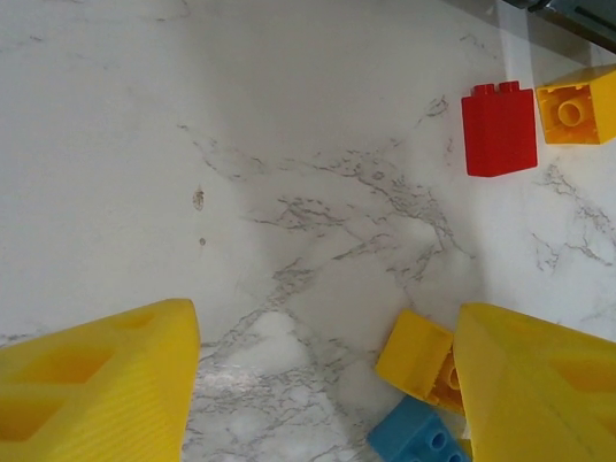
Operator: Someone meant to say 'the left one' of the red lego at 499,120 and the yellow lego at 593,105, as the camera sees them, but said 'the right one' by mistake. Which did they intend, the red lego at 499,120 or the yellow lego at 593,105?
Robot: The red lego
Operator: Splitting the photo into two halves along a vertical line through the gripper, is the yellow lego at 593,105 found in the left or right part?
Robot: Right
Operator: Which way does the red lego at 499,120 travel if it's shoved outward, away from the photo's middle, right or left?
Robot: Right
